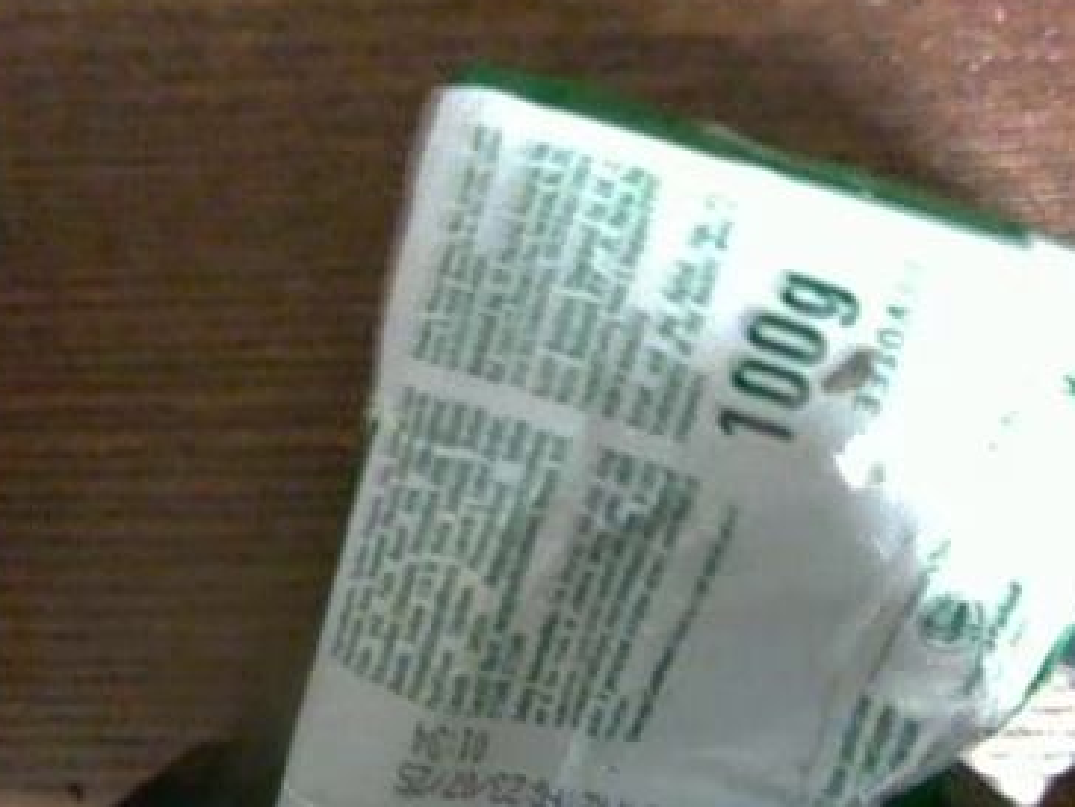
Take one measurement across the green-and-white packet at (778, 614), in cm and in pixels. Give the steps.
True size ≈ 4.9 cm
Edge pixels: (352, 519), (1038, 673)
Size in the image = √((1038 − 352)² + (673 − 519)²) = 703 px
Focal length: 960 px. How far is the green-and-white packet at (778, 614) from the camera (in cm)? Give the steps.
Distance = focal length × true size ÷ size in the image = 960 × 4.9 ÷ 703 = 6.7 cm
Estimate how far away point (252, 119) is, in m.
0.087
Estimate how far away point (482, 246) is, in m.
0.060
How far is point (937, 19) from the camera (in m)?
0.086
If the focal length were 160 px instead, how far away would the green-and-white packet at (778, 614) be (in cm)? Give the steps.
Distance = focal length × true size ÷ size in the image = 160 × 4.9 ÷ 703 = 1.1 cm
